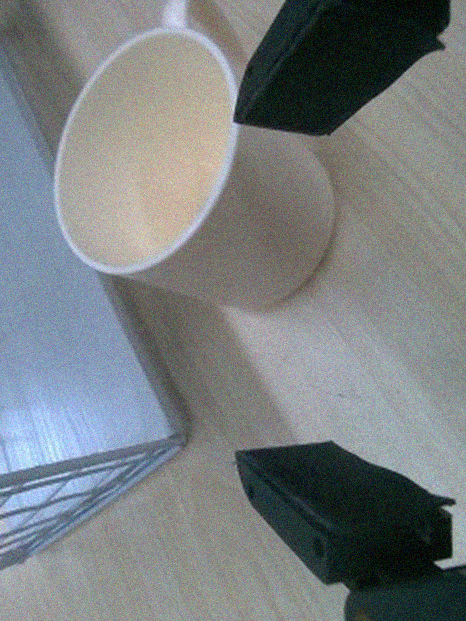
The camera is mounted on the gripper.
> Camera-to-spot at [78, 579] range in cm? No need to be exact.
25 centimeters.
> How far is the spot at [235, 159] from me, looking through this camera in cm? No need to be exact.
12 centimeters.
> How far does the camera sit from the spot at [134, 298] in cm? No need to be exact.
26 centimeters.
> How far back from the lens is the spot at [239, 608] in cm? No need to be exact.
20 centimeters.
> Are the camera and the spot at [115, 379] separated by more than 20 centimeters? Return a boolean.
True
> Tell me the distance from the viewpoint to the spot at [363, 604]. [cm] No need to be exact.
6 centimeters.
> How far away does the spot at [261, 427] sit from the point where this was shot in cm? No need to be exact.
20 centimeters.
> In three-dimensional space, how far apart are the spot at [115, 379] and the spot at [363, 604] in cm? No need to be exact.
20 centimeters.
